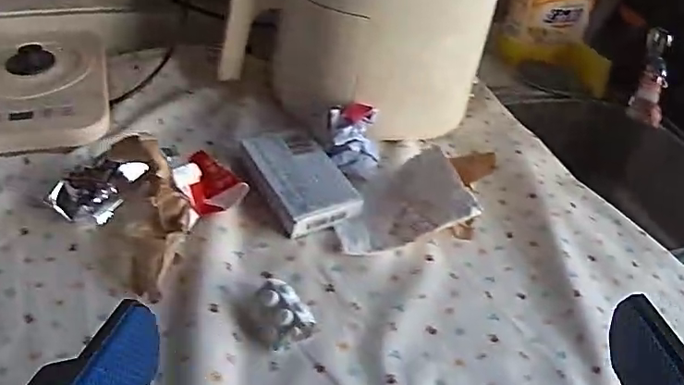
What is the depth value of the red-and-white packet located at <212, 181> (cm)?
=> around 43.4 centimeters
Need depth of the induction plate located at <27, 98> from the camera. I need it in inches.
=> around 18.4 inches
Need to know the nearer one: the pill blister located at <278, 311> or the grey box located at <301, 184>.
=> the pill blister
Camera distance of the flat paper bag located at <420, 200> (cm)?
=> around 46.3 centimeters
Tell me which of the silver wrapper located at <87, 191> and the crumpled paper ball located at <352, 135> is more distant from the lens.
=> the crumpled paper ball
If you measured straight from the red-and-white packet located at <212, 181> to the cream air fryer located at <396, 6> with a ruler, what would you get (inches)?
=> around 8.7 inches
